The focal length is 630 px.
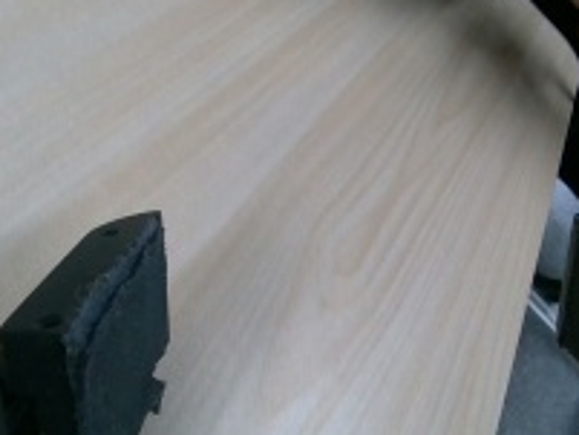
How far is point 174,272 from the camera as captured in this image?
6.07 inches

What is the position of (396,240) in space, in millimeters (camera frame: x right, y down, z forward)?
(36, 8, 207)

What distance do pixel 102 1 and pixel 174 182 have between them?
6.2 cm

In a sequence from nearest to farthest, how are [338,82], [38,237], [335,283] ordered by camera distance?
[38,237] < [335,283] < [338,82]

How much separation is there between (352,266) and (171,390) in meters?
0.072

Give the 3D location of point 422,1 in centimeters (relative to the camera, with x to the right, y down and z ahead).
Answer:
(6.5, -10.6, 30.5)

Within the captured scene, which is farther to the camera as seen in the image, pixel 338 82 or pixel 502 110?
pixel 502 110

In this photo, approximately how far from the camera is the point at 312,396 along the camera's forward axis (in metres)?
0.160

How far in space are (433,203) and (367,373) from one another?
3.17 inches

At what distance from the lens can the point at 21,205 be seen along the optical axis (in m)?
0.141

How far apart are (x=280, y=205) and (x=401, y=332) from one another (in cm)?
5.3

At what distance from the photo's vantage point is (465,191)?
0.245 metres

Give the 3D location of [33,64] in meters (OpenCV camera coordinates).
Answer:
(-0.065, -0.039, 0.160)

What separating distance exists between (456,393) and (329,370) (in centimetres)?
4.8

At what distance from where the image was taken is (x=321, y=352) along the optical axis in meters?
0.168

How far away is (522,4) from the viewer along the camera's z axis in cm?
38.4

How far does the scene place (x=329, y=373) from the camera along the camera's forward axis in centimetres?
16.6

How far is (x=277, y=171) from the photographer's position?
191 mm

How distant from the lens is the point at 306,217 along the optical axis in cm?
18.9

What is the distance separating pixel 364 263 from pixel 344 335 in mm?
28

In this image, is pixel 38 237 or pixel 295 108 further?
pixel 295 108

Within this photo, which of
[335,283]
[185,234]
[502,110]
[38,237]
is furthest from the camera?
[502,110]
